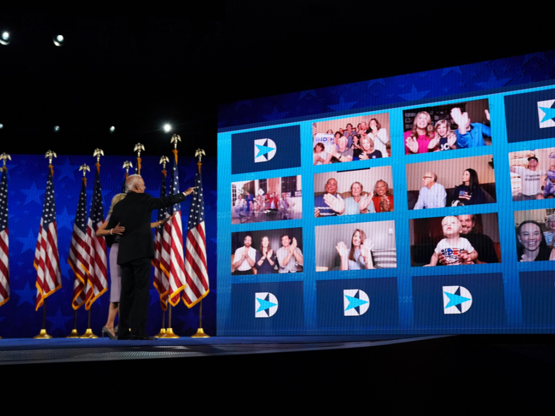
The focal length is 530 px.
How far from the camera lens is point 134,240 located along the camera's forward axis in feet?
13.7

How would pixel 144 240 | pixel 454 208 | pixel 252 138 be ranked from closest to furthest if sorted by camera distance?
pixel 144 240, pixel 454 208, pixel 252 138

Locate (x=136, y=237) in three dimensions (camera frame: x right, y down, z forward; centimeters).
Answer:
(-111, 23, 420)

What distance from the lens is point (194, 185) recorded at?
8.83m

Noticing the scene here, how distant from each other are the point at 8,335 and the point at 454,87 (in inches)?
290

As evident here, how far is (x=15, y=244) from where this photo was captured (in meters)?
8.52

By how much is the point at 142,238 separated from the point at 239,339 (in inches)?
73.0

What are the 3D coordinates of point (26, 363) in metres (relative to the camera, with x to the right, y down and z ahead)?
(-0.76, 0.47, 1.61)

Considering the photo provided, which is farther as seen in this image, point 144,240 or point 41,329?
point 41,329

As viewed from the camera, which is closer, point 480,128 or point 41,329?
point 480,128

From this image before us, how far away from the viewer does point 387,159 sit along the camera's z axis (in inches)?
264

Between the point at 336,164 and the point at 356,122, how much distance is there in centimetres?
61

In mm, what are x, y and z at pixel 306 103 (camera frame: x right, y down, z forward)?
(402, -1430, 7242)

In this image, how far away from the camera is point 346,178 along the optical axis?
684cm

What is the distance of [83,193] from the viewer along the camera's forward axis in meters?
7.95

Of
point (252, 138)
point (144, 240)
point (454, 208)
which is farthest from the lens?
point (252, 138)

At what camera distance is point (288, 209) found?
7.10 metres

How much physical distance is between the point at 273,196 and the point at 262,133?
3.00 feet

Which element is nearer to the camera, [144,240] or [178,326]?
[144,240]

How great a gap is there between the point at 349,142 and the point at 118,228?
361 centimetres

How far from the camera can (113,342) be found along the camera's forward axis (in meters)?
4.08

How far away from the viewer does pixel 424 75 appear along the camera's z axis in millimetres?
6696

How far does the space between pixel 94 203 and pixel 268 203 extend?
2.68 meters
